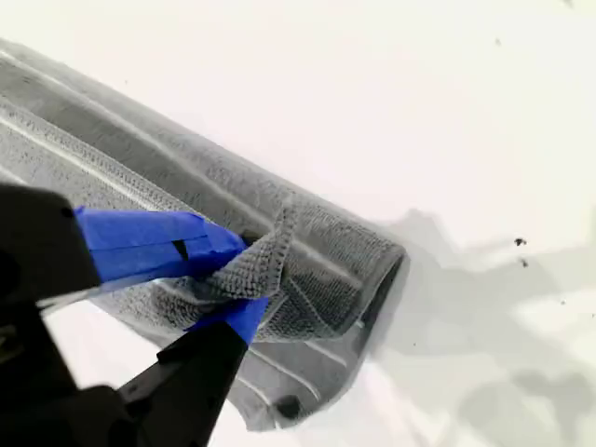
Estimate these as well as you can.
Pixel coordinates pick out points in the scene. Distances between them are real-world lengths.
Distance, pixel 440,221 to pixel 501,258?
Answer: About 29mm
Estimate the camera's range to pixel 343,25.
Answer: About 170mm
What's farther from the viewpoint: pixel 167,69 or pixel 501,258?
Answer: Pixel 167,69
